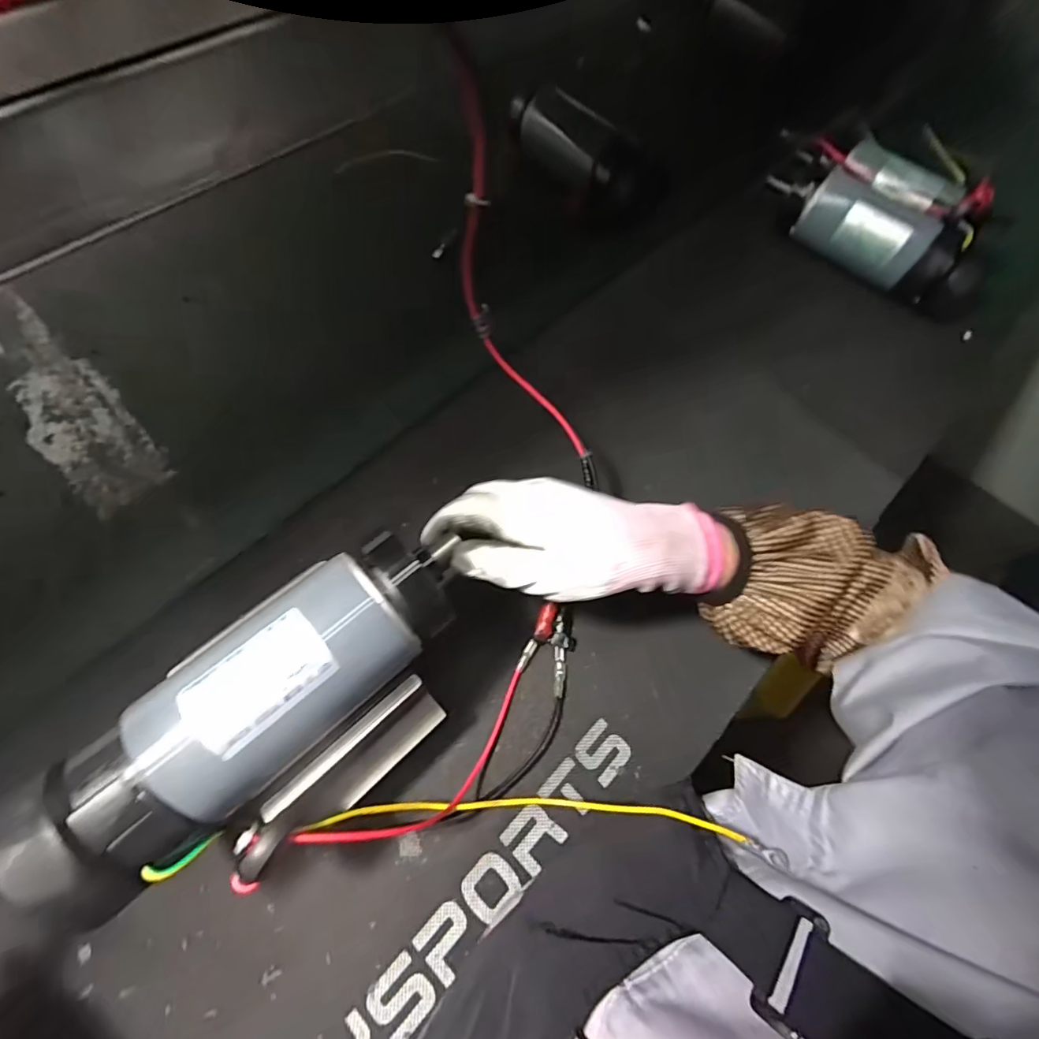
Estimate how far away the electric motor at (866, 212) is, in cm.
54.8
